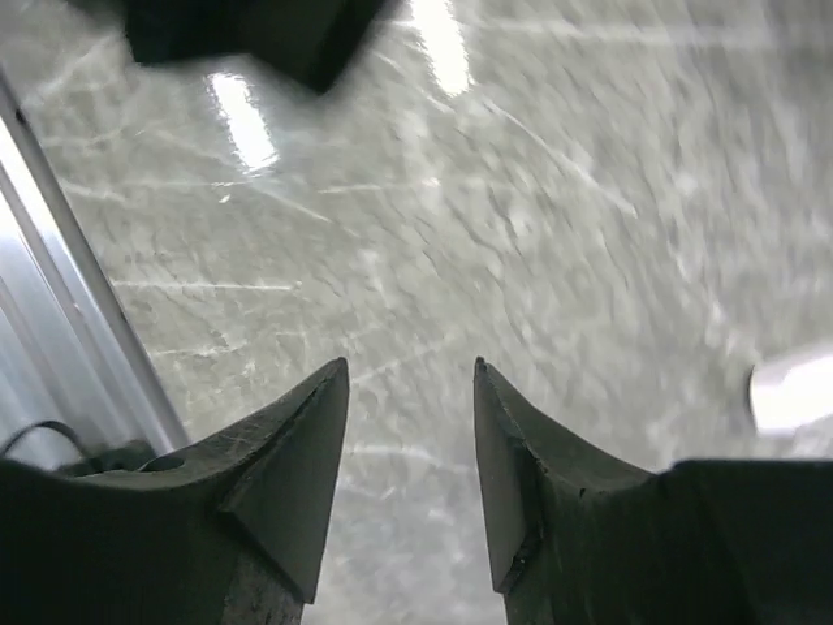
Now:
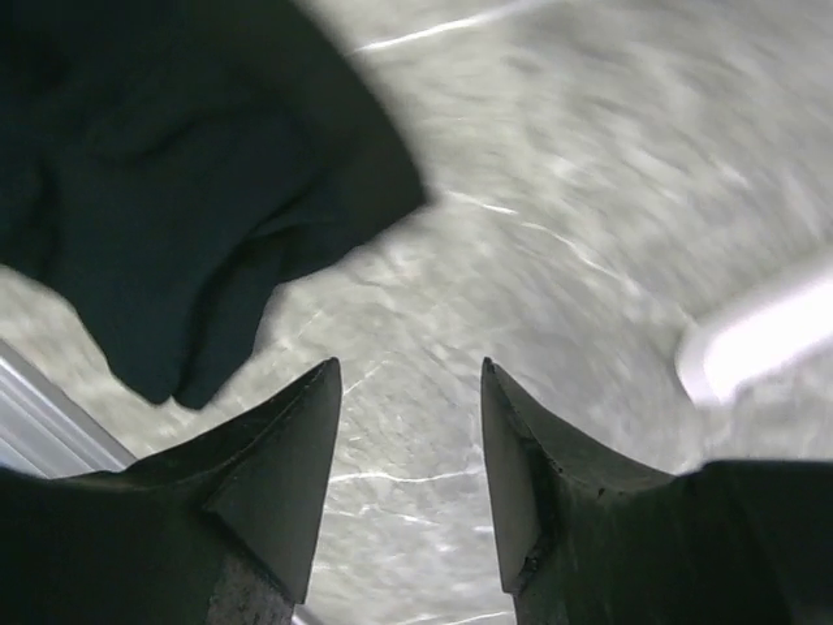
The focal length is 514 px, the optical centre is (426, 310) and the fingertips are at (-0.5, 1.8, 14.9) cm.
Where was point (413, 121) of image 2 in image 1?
[574, 103]
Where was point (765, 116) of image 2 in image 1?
out of view
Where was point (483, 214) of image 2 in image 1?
[608, 204]
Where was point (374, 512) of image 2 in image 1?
[398, 497]
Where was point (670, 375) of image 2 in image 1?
[730, 407]
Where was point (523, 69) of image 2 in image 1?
[678, 89]
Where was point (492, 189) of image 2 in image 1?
[622, 184]
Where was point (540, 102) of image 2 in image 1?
[686, 121]
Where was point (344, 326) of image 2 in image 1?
[442, 280]
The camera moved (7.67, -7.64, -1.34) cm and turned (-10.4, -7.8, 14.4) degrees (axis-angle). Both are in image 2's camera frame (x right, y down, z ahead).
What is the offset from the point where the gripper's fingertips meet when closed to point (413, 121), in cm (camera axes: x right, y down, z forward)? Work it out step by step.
In image 1: (574, 103)
Lens distortion: small
With the camera's turn undone = (574, 103) rotated by (10.4, 7.8, -14.4) degrees = (594, -74)
Disparity in y = -74 − 121 = -195 px
Pixels from centre = -74 − 310 = -384 px
Depth = (focal length × move down − pixels from centre × move ahead) ÷ disparity = (514 × (-7.64) − (-384) × (-1.34)) ÷ (-195) = (-3926.96 − 514.56) ÷ (-195) = -4441.52 ÷ (-195) = 22.8 cm
Right of the camera = (x − centre x) × depth ÷ focal length = (413 − 426) × 22.8 ÷ 514 = -0.6 cm
Down from the camera = (y − centre y) × depth ÷ focal length = (121 − 310) × 22.8 ÷ 514 = -8.4 cm
From the fingertips = (right, down, depth) − fingertips = (-0.6, -8.4, 22.8) − (-0.5, 1.8, 14.9) = (-0.1, -10.2, 7.9) cm
Between the fingers? no
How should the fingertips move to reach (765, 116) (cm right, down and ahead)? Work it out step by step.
In image 1: out of view, so can't triangulate
Depth ≈ 22.0 cm
Right of the camera ≈ 14.8 cm
Down from the camera ≈ -8.4 cm
From the fingertips = (right, down, depth) − fingertips = (14.8, -8.4, 22.0) − (-0.5, 1.8, 14.9) = (15.3, -10.2, 7.1) cm
Between the fingers? no
